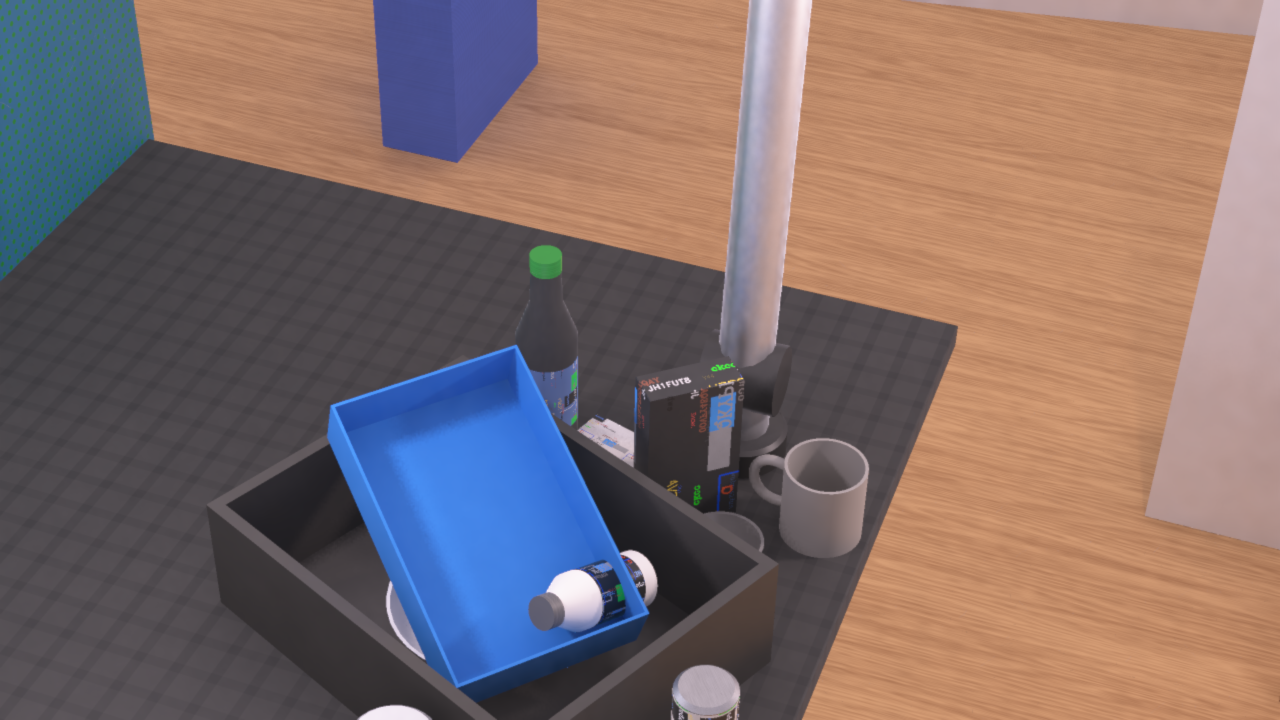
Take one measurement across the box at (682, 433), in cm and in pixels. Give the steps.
True size ≈ 10.0 cm
Edge pixels: (634, 433), (740, 435)
Apparent size = √((740 - 634)² + (435 - 433)²) = 106 px
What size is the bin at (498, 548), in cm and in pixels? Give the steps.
True size ≈ 28.4 cm
Edge pixels: (422, 376), (553, 672)
Apparent size = √((553 - 422)² + (672 - 376)²) = 324 px
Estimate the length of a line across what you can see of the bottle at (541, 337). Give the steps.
True size ≈ 5.8 cm
Edge pixels: (515, 337), (577, 337)
Apparent size = 577 - 515 = 62 px
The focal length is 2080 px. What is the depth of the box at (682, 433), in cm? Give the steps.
Distance from the camera = focal length × true size / apparent size = 2080 × 10.0 / 106 = 196.2 cm
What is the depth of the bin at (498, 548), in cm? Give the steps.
Distance from the camera = focal length × true size / apparent size = 2080 × 28.4 / 324 = 182.3 cm
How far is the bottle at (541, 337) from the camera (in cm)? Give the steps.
Distance from the camera = focal length × true size / apparent size = 2080 × 5.8 / 62 = 194.6 cm
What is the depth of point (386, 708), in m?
1.648
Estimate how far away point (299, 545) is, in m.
1.916
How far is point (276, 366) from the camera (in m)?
2.157
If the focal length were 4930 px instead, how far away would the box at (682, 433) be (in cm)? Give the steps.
Distance from the camera = focal length × true size / apparent size = 4930 × 10.0 / 106 = 465.1 cm
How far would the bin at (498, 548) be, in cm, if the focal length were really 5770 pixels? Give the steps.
Distance from the camera = focal length × true size / apparent size = 5770 × 28.4 / 324 = 505.8 cm
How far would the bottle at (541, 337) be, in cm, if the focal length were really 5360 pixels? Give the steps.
Distance from the camera = focal length × true size / apparent size = 5360 × 5.8 / 62 = 501.4 cm
